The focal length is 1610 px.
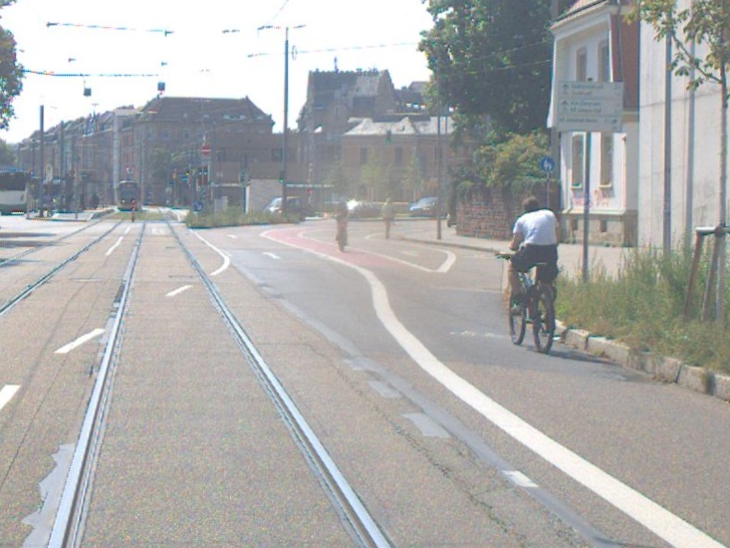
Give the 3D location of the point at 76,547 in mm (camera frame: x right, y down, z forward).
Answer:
(-1293, 1171, 7185)

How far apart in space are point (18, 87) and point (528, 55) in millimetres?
23621

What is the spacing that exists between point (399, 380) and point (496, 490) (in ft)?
17.0

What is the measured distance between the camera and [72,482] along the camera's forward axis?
880 centimetres

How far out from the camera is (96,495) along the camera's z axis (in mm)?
8440

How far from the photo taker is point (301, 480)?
29.7 ft

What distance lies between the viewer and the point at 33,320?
19.6 m

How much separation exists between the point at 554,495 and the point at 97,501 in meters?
2.41

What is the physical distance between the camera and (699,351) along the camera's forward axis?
15.5 m

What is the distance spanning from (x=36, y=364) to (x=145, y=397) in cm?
254

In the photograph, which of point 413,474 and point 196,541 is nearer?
point 196,541

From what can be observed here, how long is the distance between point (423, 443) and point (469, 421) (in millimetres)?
992

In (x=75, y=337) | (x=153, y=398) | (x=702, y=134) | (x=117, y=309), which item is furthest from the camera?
(x=702, y=134)

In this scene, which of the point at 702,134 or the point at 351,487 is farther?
the point at 702,134

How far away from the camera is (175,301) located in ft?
78.7

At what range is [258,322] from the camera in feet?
66.1

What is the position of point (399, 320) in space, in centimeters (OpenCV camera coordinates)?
(45, 58, 2158)

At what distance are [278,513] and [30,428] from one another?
3.12 metres

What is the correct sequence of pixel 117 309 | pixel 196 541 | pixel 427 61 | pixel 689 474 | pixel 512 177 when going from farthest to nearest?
pixel 427 61 > pixel 512 177 > pixel 117 309 > pixel 689 474 > pixel 196 541

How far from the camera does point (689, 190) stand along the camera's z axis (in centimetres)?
3680

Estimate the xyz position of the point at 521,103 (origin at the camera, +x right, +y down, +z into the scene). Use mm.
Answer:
(7325, -7708, 76845)

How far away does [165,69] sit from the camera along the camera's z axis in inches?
2460

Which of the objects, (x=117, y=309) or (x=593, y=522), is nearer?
(x=593, y=522)
